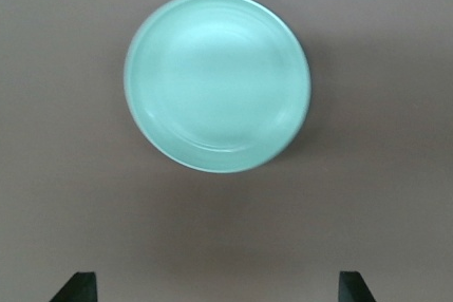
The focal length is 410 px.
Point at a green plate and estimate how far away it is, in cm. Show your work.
Pixel: (216, 73)
Endpoints: (151, 15), (283, 148)
Apparent size = √((283 − 151)² + (148 − 15)²) = 187 px
True size ≈ 20.0 cm
Depth = focal length × true size ÷ apparent size = 410 × 20.0 ÷ 187 = 43.9 cm
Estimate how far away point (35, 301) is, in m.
0.587
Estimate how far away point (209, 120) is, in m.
0.474
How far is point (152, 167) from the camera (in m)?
0.503
